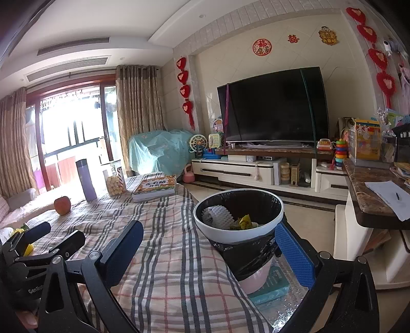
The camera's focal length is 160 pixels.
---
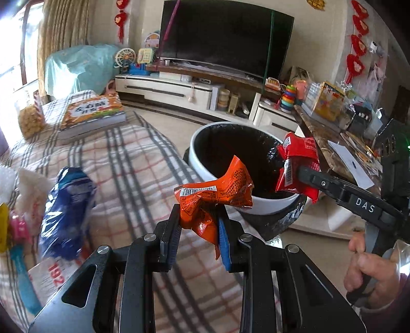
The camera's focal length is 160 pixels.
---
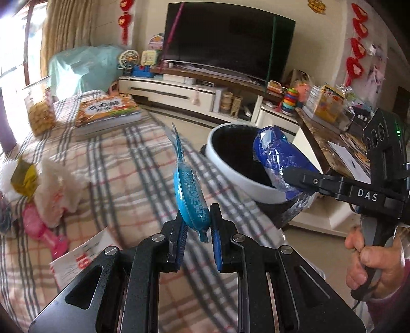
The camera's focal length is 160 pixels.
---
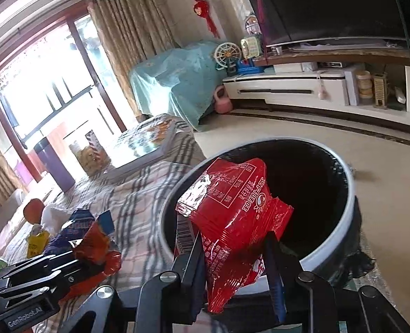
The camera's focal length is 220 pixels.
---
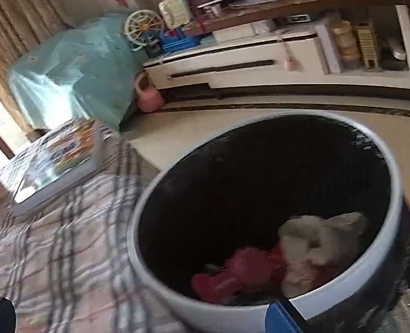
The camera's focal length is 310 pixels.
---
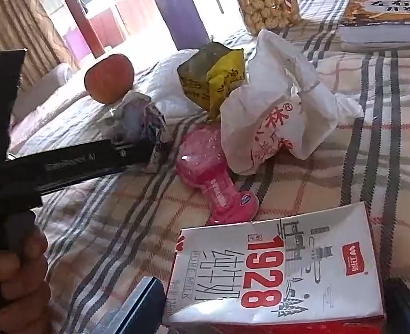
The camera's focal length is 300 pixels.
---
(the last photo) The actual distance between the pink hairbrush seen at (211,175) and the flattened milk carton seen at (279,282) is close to 10.6 centimetres.
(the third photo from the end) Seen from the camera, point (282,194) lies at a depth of 27.6 centimetres.
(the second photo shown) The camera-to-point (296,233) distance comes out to 63.3 centimetres.
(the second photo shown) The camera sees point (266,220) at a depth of 18.2 centimetres.
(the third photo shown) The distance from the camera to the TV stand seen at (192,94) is 131.9 centimetres.
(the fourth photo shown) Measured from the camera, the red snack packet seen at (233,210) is 10.0 centimetres away.
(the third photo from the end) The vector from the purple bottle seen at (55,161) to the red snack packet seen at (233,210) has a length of 71.1 centimetres.
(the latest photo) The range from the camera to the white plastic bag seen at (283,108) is 16.6 centimetres.
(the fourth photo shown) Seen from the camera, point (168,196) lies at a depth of 25.5 centimetres.
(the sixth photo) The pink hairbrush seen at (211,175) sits 19.6 centimetres from the camera.
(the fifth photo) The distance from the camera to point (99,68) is 178.8 centimetres.
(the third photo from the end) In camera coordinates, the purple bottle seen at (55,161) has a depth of 58.9 centimetres.
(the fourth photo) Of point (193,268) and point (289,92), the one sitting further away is point (289,92).
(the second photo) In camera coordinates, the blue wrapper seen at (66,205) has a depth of 9.9 centimetres.
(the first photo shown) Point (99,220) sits 38.9 centimetres from the camera.
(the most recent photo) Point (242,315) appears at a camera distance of 9.4 centimetres.
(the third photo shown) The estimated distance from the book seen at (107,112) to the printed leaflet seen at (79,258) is 32.0 centimetres.
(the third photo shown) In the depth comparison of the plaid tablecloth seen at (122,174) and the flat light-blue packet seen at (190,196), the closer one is the flat light-blue packet.
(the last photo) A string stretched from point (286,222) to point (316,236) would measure 1.5 centimetres.
